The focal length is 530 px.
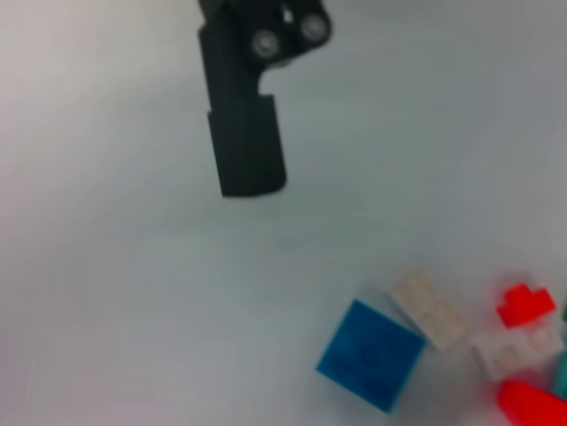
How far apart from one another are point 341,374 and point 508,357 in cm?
6.8

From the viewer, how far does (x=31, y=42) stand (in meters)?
0.256

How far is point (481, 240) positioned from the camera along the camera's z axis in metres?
0.234

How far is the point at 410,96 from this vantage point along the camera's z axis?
0.819ft

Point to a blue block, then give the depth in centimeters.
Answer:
[369,355], 21.1 centimeters

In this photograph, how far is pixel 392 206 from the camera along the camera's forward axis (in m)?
0.237

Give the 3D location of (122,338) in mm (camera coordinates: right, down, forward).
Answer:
(-69, 51, 224)

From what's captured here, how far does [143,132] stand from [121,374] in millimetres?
106

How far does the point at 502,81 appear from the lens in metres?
0.252

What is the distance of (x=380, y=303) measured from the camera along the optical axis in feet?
0.745

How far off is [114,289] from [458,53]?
0.189 m

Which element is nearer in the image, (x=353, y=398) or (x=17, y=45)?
(x=353, y=398)

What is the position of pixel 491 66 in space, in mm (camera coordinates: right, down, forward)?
(95, -70, 253)

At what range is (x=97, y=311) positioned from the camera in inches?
8.91

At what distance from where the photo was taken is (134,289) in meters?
0.228

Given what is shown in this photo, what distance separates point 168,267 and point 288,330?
58 mm

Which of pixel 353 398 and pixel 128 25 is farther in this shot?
pixel 128 25
